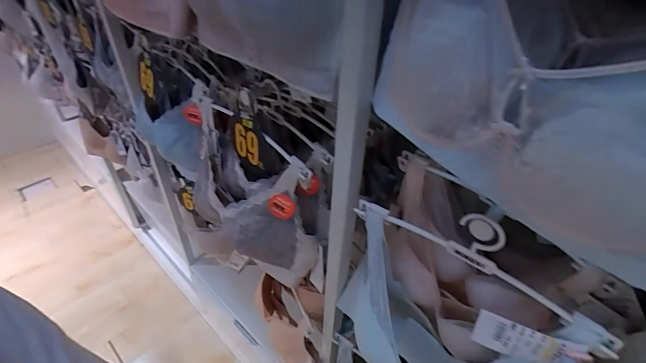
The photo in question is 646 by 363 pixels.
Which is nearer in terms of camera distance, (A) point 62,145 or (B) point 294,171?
(B) point 294,171

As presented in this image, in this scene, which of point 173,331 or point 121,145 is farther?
point 173,331

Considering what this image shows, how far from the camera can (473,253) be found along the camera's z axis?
352mm

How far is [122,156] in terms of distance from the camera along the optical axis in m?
1.260

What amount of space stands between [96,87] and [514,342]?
1248 mm

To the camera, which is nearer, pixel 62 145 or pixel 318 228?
pixel 318 228

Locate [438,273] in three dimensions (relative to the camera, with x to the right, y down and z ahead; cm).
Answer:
(17.1, 13.7, 52.7)

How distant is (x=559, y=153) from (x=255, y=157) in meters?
0.429

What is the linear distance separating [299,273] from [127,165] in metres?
0.939

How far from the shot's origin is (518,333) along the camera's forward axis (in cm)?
33.4

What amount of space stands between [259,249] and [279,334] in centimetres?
31.7

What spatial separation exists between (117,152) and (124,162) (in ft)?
0.142

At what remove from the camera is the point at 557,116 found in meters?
0.212

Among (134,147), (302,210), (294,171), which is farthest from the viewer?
(134,147)

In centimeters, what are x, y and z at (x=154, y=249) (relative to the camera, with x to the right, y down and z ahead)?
(-81.1, 32.6, 171.3)

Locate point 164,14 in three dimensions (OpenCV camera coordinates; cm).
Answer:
(-25.1, -26.5, 56.4)

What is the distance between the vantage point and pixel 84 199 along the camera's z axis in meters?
2.066

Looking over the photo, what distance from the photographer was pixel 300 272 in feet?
2.015

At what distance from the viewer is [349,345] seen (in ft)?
2.121

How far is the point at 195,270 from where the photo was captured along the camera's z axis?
125.0cm

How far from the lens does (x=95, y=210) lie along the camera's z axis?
6.605ft

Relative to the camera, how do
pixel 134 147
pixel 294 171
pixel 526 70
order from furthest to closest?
1. pixel 134 147
2. pixel 294 171
3. pixel 526 70

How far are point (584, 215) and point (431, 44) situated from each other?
0.522 feet
